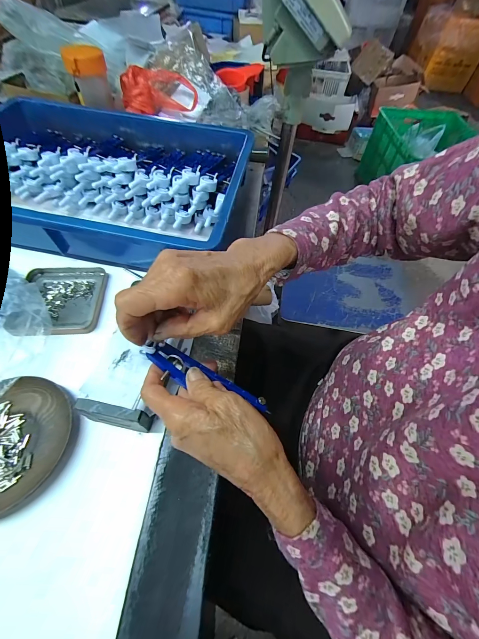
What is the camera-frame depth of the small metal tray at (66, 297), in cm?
33.8
